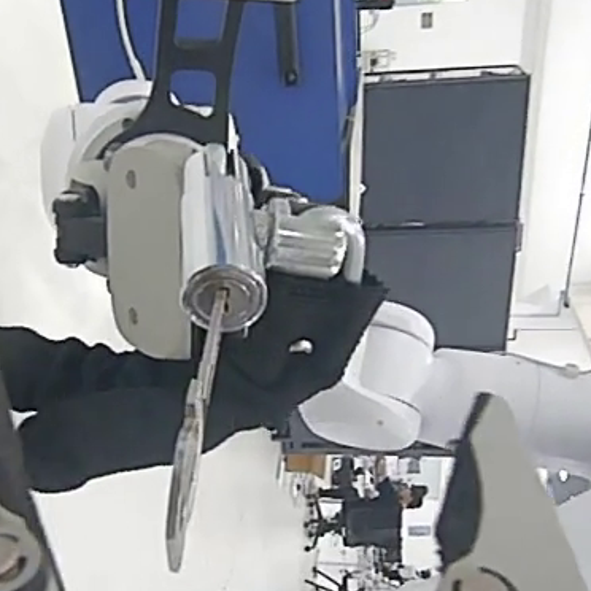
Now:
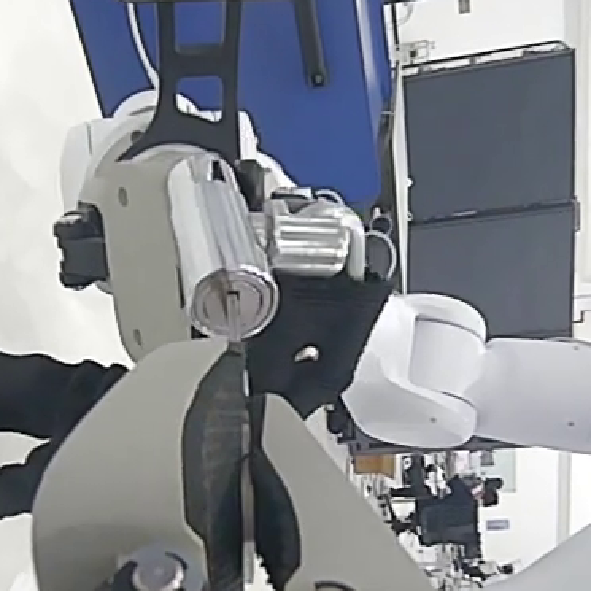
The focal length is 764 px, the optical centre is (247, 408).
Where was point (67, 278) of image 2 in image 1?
[61, 255]
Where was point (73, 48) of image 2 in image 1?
[56, 26]
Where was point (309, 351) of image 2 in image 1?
[302, 345]
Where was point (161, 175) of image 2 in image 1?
[176, 165]
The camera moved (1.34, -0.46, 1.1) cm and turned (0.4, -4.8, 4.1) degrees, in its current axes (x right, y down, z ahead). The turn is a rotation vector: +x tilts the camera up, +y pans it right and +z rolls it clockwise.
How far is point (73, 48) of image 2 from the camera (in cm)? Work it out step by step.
Match in image 1: (56, 26)
Lens distortion: too large to triangulate
Estimated depth ≈ 61.0 cm
